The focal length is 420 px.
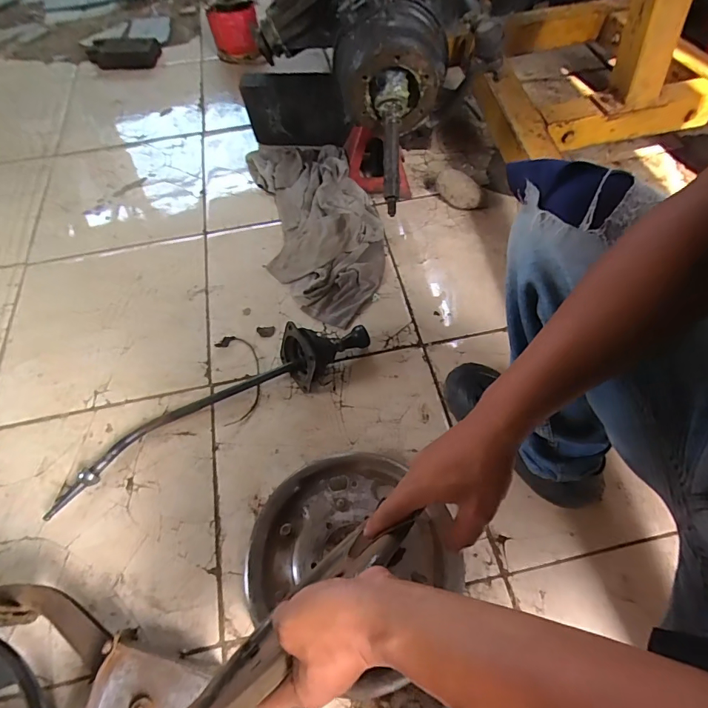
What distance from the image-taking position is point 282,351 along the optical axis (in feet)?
2.516

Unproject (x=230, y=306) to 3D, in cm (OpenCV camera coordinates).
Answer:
(-24.7, -9.4, 84.1)

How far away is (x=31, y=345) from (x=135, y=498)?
0.380m

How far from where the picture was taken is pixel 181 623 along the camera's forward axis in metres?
0.580

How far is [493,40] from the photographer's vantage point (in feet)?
1.985

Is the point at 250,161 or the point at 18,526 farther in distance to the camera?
the point at 250,161

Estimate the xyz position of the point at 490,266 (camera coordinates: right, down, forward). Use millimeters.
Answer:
(290, -184, 890)

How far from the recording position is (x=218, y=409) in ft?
2.419

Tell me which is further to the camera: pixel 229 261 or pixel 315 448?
pixel 229 261

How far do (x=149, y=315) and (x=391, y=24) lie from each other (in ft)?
2.134

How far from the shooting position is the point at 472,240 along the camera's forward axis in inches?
36.10

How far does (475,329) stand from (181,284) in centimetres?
60.3

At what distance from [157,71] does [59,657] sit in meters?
1.406

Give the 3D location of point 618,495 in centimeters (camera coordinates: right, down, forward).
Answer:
(40.3, 21.7, 64.1)

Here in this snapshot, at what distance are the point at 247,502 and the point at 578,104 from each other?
0.961 meters

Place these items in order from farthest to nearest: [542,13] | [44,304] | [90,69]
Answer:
[90,69], [542,13], [44,304]

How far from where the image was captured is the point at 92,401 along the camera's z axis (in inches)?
29.15

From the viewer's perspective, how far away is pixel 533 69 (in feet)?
3.607

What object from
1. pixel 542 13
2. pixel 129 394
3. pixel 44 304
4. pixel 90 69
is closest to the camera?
pixel 129 394

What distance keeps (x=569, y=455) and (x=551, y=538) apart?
157 mm

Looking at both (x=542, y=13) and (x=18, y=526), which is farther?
(x=542, y=13)

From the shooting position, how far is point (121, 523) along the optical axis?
645mm

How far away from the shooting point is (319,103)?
39.52 inches
